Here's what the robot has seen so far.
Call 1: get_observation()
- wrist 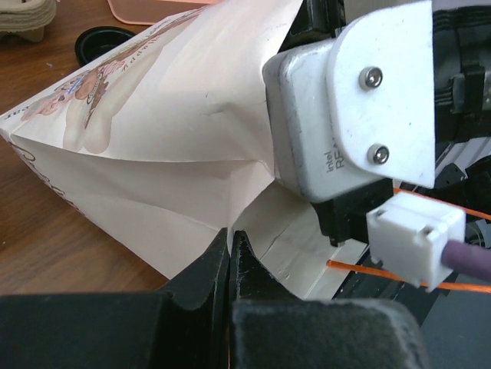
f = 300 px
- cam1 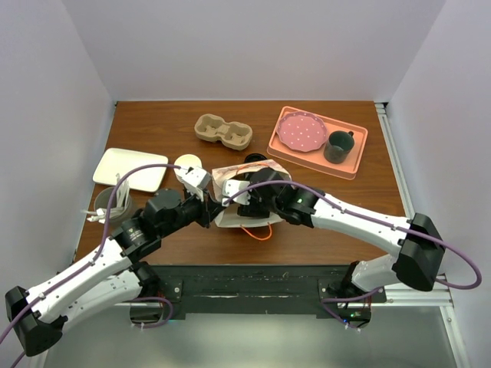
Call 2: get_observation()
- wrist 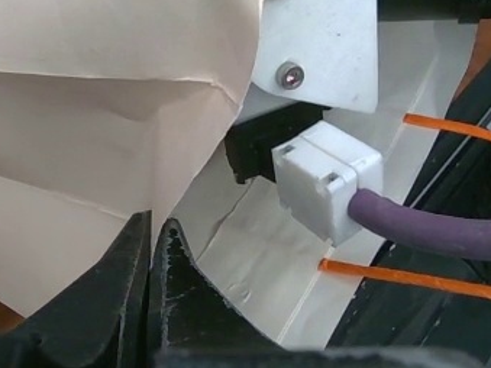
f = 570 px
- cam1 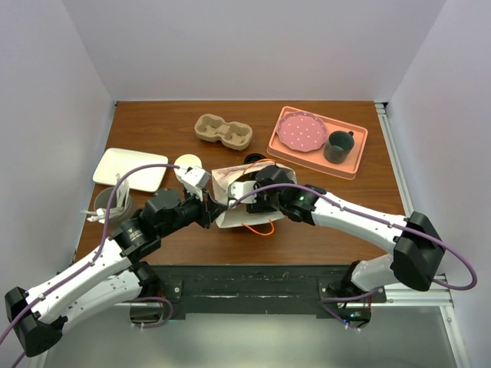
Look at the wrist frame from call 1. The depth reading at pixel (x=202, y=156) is 4.9 inches.
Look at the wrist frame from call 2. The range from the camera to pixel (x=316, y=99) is 4.7 inches.
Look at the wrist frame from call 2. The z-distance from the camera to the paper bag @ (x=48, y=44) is 4.5 inches.
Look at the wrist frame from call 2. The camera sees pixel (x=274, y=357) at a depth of 1.4 inches.
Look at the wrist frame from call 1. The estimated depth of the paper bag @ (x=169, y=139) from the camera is 5.0 inches.
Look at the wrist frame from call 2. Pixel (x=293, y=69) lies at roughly 4.4 inches from the camera.
